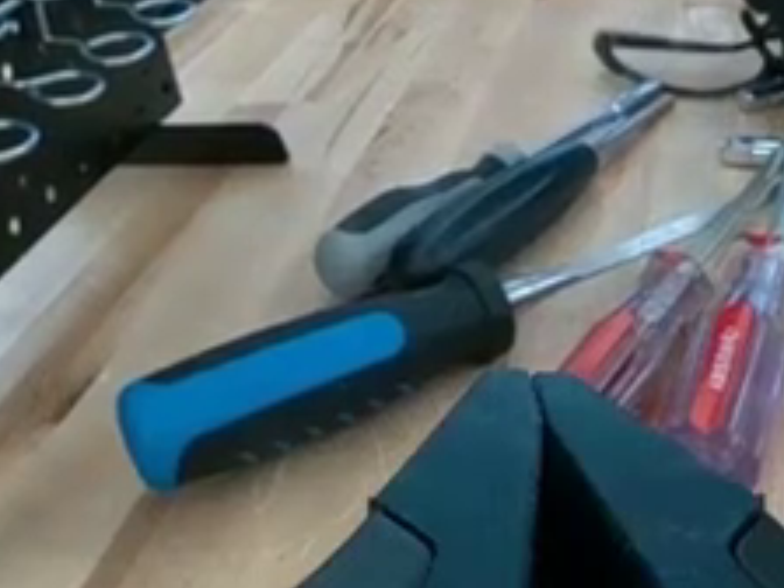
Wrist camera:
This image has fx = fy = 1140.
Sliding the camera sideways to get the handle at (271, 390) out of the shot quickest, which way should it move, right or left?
Right.
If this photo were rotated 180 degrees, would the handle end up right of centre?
Yes.
